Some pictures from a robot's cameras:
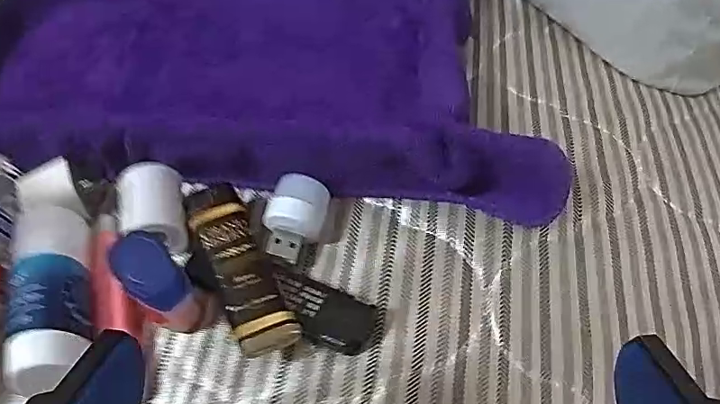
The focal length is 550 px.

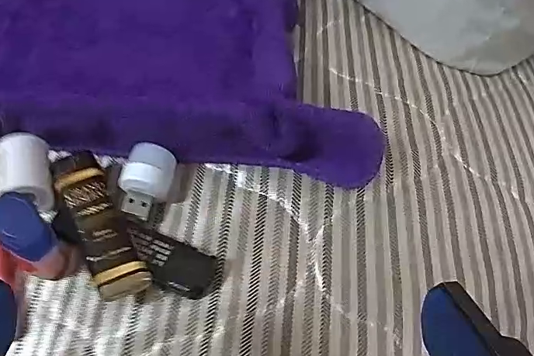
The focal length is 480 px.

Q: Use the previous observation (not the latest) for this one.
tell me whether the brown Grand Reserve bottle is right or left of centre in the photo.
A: Left
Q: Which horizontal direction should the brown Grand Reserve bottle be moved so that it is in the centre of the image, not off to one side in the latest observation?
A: Right
